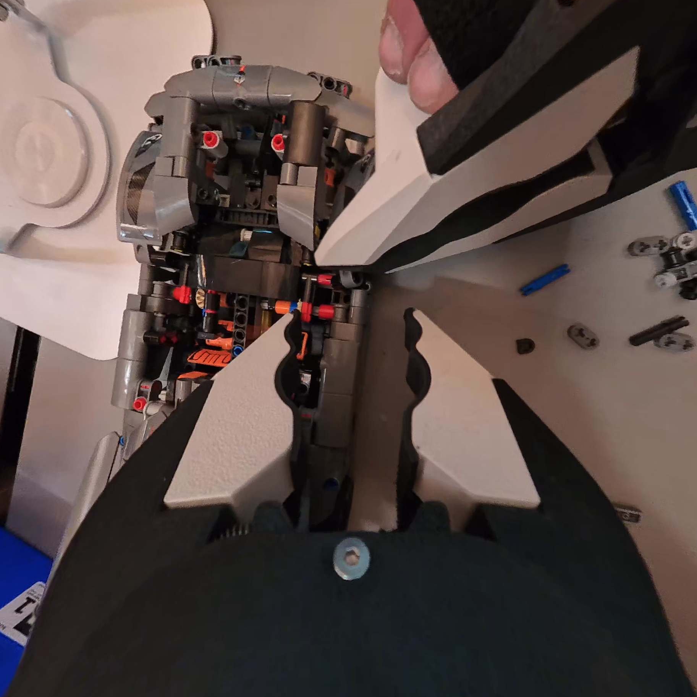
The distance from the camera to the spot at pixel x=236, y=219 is 14.4 cm.
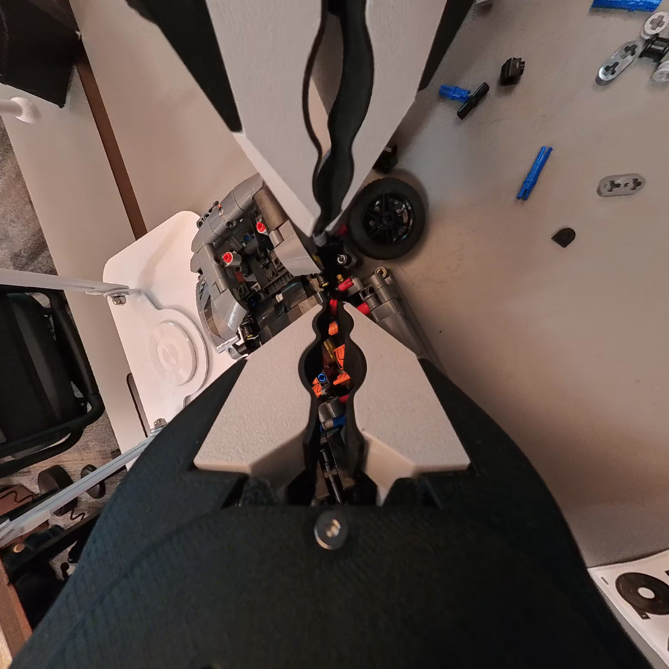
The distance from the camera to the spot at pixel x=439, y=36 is 7.9 cm.
